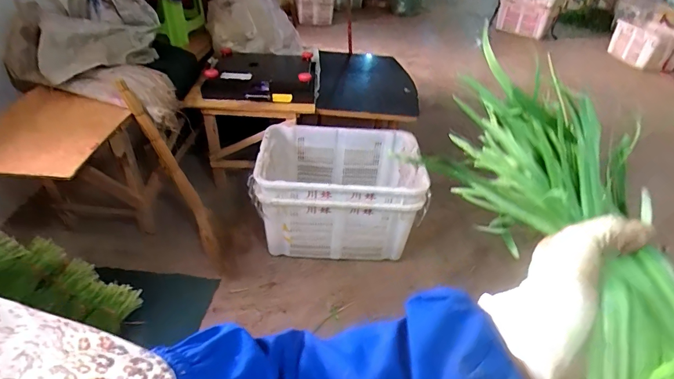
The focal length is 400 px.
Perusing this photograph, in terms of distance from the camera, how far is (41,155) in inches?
49.60

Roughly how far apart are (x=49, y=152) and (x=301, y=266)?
106.6cm

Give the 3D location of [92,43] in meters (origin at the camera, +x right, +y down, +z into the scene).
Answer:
(-1.018, -0.607, 1.651)

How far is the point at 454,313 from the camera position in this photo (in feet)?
0.889

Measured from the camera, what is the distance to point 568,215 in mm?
328

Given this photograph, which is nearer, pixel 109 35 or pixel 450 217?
pixel 109 35

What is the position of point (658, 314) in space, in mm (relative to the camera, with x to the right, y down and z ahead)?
(212, 83, 262)

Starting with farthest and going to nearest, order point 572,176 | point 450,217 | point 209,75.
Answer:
point 450,217 > point 209,75 > point 572,176

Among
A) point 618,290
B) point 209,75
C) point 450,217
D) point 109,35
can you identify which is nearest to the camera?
point 618,290

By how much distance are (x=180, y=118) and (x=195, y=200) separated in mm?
443

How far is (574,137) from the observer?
1.071ft

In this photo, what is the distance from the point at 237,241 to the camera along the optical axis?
181.1 cm

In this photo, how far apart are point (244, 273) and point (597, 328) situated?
174.8 cm

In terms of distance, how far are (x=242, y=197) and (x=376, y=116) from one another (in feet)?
2.424

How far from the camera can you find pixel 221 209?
185.7cm

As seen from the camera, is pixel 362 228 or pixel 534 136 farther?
pixel 362 228

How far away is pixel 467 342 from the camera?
258 millimetres

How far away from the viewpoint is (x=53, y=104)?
133.2cm

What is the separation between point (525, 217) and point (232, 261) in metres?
1.672

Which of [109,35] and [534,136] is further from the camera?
[109,35]

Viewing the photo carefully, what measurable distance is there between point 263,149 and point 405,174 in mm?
734

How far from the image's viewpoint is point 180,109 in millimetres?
1838

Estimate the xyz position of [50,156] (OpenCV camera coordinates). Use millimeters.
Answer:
(-904, -105, 1252)
